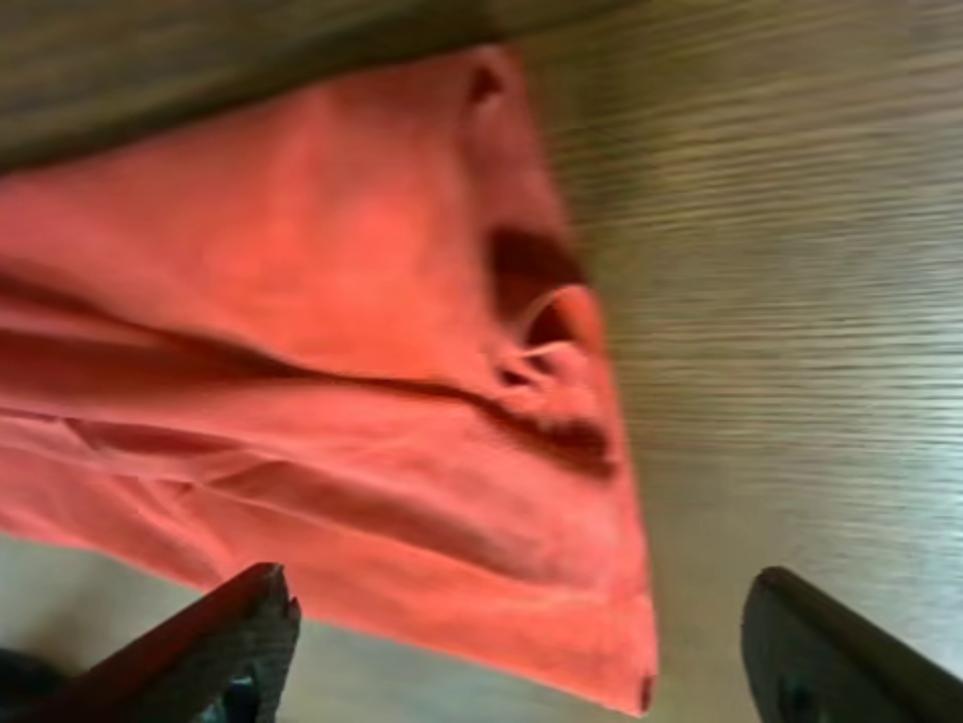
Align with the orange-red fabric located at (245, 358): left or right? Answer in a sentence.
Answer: The side of the gripper that the orange-red fabric located at (245, 358) is on is the left.
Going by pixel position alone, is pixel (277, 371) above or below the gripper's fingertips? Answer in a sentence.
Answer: Pixel (277, 371) appears above the gripper's fingertips in the picture.
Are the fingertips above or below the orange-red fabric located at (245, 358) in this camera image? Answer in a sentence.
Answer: In the camera image, the fingertips are below the orange-red fabric located at (245, 358).
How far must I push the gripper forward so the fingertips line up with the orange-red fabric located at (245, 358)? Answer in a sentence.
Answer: The approach depth from the fingertips to the orange-red fabric located at (245, 358) is about 10.5 cm.
